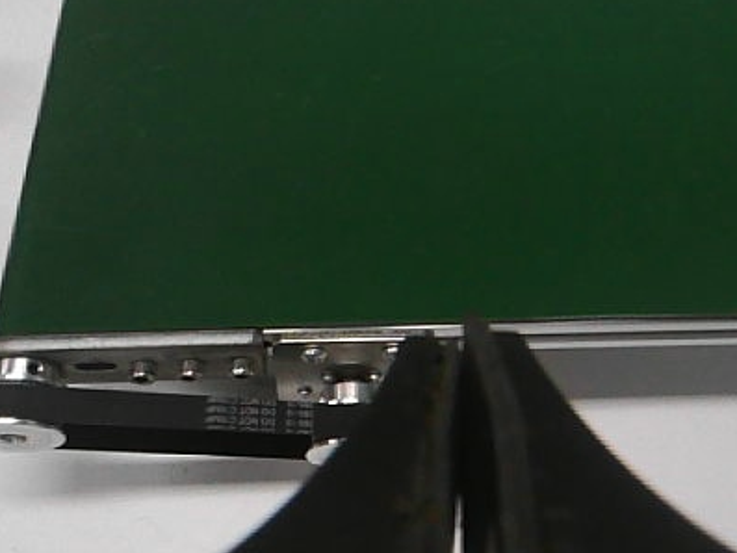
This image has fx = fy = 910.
### Tell me the distance between the camera and pixel <205, 440>.
A. 140.6 cm B. 64.9 cm C. 29.9 cm D. 13.8 cm
C

### Tell me the distance between the camera and pixel <385, 26>.
A. 33.8 cm B. 82.9 cm C. 52.9 cm D. 130.0 cm
A

### What's the as-the-crow-flies distance from pixel <142, 140> to pixel <385, 26>?
A. 4.5 cm B. 9.8 cm
B

### At what distance from the camera does pixel <275, 323> appear?
A. 28.4 cm B. 43.1 cm
A

### I want to know how far pixel <517, 297> is from the camera.
A. 28.8 cm B. 6.6 cm C. 3.2 cm D. 13.8 cm
A

### i need the depth for pixel <283, 416>
A. 63.3 cm B. 29.3 cm
B

### What's the camera depth reading for pixel <142, 140>?
A. 67.4 cm B. 31.5 cm
B

### distance from camera to pixel <658, 208>?
A. 7.7 cm B. 30.3 cm C. 15.3 cm
B

